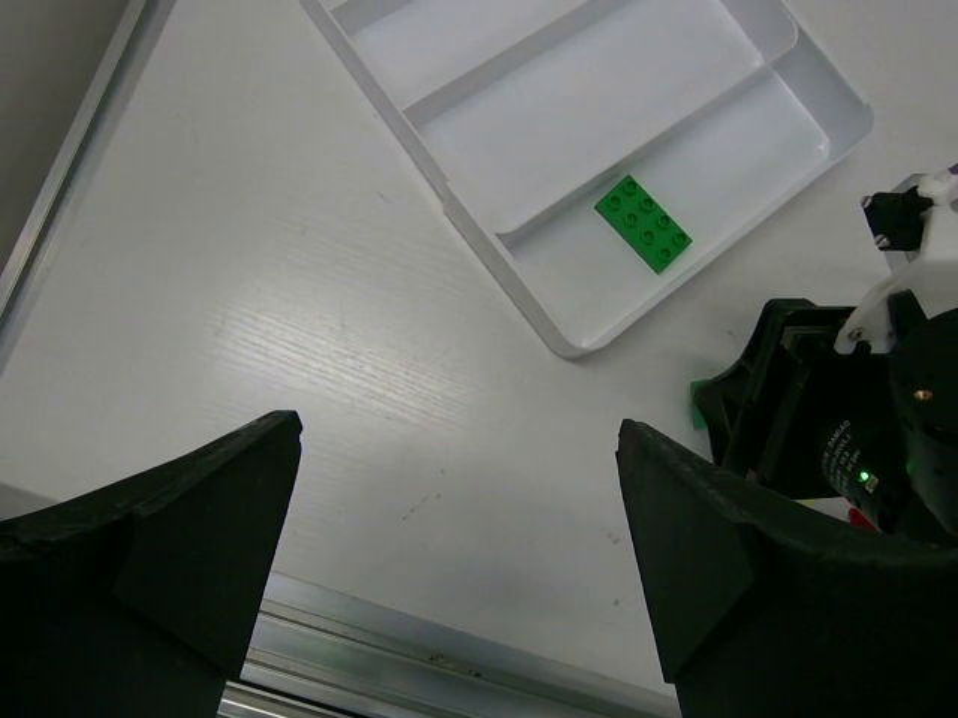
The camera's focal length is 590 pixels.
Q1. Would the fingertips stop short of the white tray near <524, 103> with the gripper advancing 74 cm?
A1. nope

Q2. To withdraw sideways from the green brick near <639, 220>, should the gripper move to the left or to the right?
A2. left

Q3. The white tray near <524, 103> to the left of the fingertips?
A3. nope

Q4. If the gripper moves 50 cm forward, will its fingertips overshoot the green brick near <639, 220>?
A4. yep

